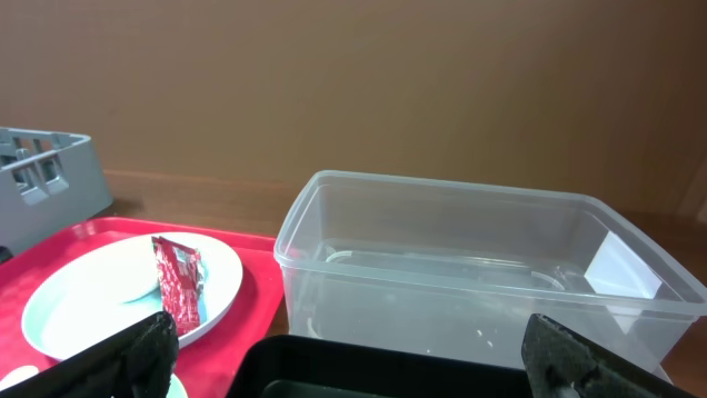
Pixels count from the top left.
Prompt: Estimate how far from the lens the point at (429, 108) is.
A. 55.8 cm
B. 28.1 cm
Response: A.

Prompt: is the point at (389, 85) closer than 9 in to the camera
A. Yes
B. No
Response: B.

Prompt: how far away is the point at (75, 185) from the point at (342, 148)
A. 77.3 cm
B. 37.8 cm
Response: B.

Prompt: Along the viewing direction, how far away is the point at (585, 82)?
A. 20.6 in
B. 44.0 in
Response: A.

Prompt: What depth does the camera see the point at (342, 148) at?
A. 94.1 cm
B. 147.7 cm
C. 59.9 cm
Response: C.

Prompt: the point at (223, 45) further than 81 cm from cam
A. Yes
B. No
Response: B.

